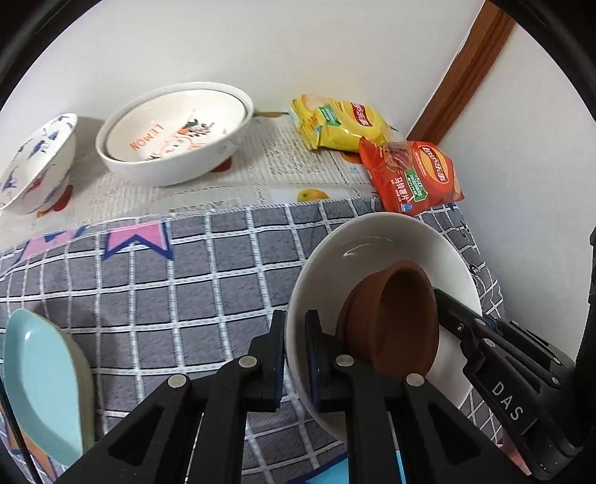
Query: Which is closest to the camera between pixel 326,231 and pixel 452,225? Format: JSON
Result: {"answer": "pixel 326,231"}
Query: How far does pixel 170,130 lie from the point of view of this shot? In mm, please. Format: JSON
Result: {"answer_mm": 256}
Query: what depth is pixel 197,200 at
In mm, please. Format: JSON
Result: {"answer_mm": 223}
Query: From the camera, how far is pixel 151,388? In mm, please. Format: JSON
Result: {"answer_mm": 142}
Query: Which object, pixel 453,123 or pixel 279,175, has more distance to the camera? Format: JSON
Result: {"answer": "pixel 453,123"}
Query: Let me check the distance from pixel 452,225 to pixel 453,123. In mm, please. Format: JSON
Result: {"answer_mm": 295}
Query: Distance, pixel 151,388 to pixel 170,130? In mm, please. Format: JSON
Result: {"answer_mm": 318}
